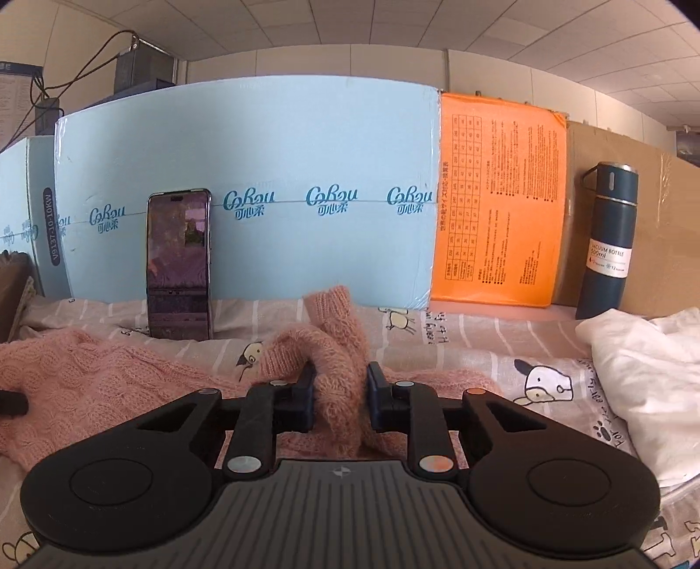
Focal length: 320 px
Query: How far away does the pale blue cartons near x=306, y=152 sit from the point where this was shot, in cm? Reply in plain English.
Result: Roughly 31.8 centimetres.
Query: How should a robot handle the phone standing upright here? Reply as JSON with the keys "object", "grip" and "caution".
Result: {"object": "phone", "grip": "hold gently by the side edges", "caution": "avoid pressing on or scratching the screen, and don't let it tip over"}
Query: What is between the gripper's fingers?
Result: A fold of pink knitted fabric
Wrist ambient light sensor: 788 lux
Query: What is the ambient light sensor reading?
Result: 788 lux
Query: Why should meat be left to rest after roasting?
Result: Resting lets the juices settle back through the meat, so less runs out when it is cut.
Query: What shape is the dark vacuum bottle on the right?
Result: A tall cylinder
